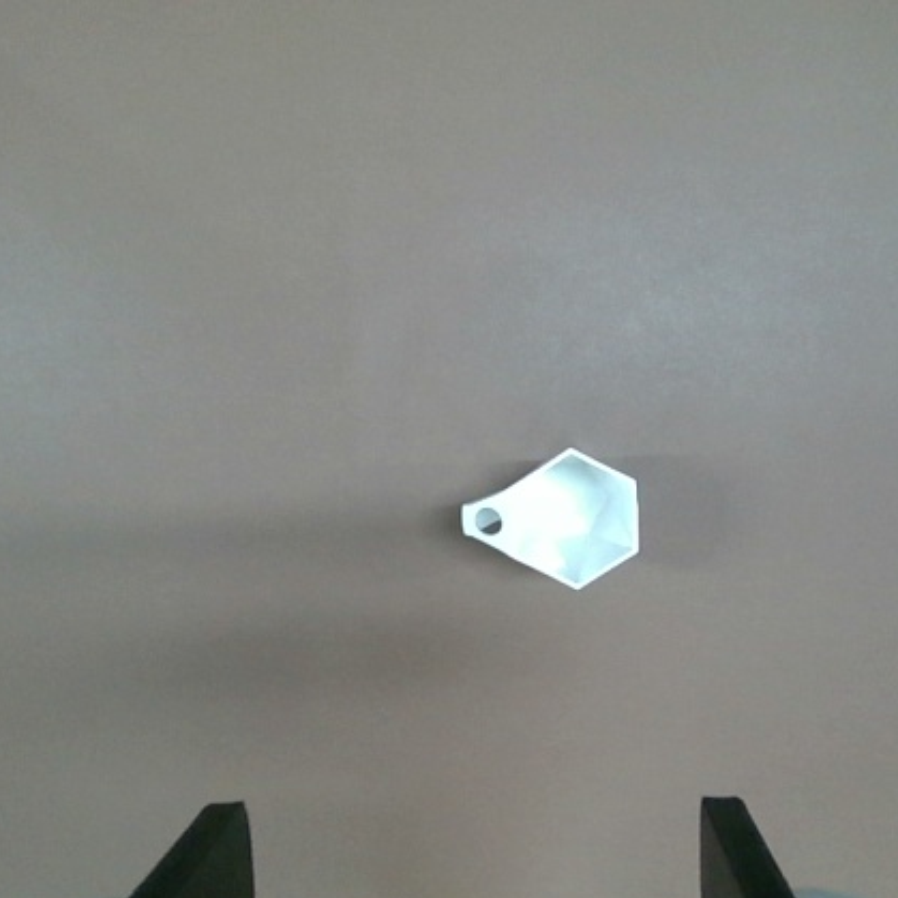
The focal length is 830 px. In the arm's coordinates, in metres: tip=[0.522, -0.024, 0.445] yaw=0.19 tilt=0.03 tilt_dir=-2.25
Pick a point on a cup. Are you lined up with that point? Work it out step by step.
Cup: pixel (566, 517)
Where the gripper would land: (520, 532)
Error right in the picture ≈ 0.032 m
Error up in the picture ≈ 0.005 m
Picture right, in the arm's axes = (cos(yaw), sin(yaw)) = (cos(0.19), sin(0.19)) = (0.982, 0.189)
Picture up, in the arm's axes = (-sin(yaw), cos(yaw)) = (-0.189, 0.982)
Move = error right × picture right + error up × picture up = 0.032 × (0.982, 0.189) + 0.005 × (-0.189, 0.982) = (0.030, 0.011) m
New position = tip + move = (0.522, -0.024) + (0.030, 0.011) = (0.552, -0.013) m
Distance to move = √(0.030² + 0.011²) = 0.032 m
Lined up (within 0.02 m)? 0.032 ≥ 0.02, so no
